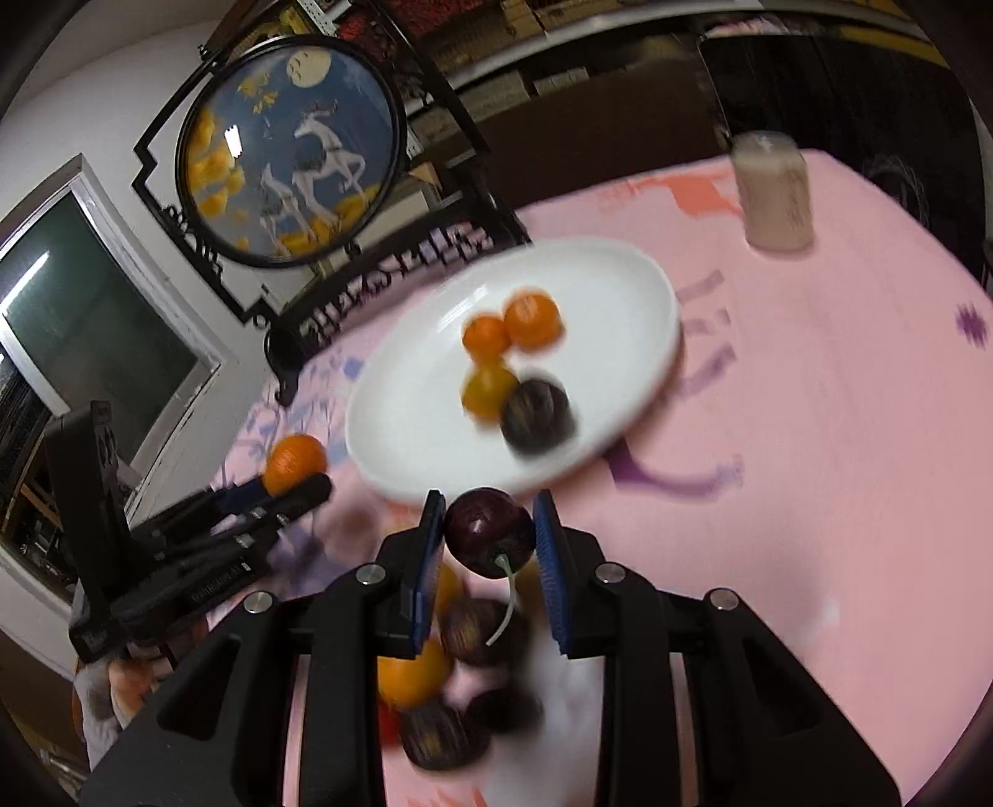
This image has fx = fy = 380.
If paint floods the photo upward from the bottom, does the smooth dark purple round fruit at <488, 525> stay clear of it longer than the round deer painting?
no
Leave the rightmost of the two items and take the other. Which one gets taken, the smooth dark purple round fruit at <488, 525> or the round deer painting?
the round deer painting
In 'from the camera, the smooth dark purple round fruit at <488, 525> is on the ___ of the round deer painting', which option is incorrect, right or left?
left
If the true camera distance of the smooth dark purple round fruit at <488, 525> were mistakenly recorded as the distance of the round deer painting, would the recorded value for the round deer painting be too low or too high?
too low
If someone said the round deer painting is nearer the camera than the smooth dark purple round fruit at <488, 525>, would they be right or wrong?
wrong
